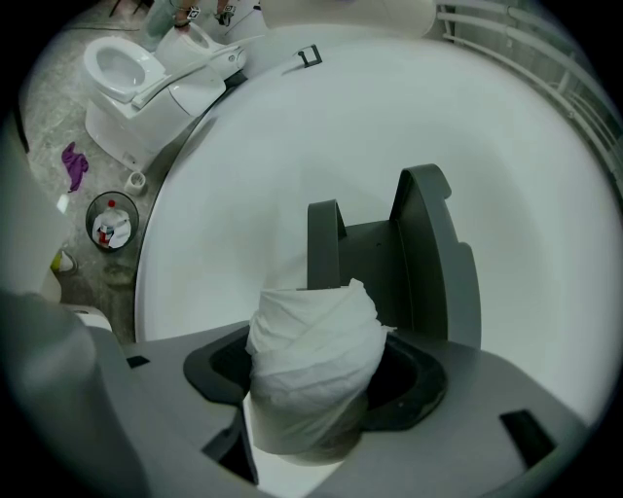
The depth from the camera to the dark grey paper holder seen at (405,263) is 15 cm.
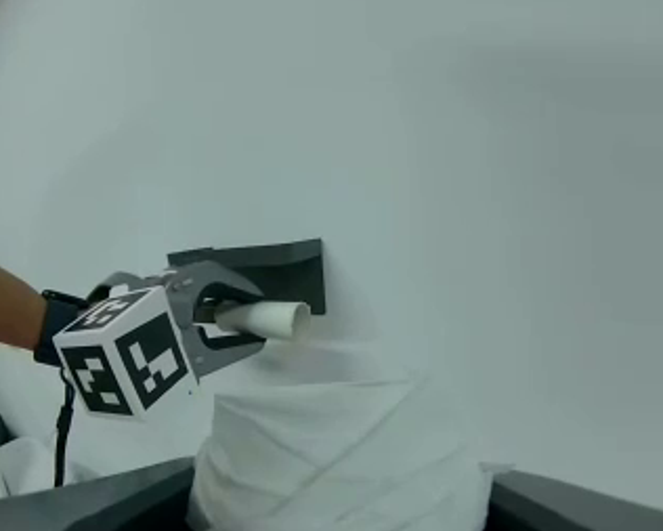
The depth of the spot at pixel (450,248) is 34 cm.
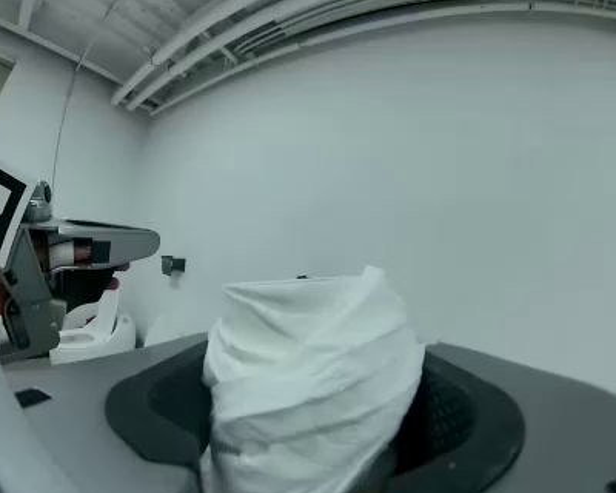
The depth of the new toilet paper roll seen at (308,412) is 7 cm.
